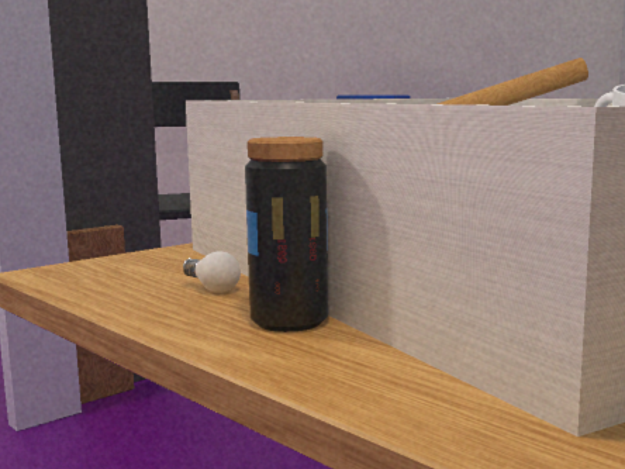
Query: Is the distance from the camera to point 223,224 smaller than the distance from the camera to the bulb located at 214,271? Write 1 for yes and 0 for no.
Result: 0
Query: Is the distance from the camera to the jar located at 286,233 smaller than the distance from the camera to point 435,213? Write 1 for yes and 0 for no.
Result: 0
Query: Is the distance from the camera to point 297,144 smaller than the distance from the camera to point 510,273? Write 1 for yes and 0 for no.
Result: 0
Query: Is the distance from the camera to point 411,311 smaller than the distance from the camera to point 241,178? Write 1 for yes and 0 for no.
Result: 1
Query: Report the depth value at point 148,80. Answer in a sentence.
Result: In this image, the depth of point 148,80 is roughly 86.3 inches.
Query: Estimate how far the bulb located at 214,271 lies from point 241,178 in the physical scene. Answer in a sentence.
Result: The direct distance between point 241,178 and the bulb located at 214,271 works out to 4.5 inches.
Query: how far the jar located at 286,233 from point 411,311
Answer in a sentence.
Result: Going straight from the jar located at 286,233 to point 411,311 covers 4.4 inches.
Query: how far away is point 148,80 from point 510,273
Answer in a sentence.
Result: Measured in 3D, the distance from point 510,273 to point 148,80 is 74.5 inches.
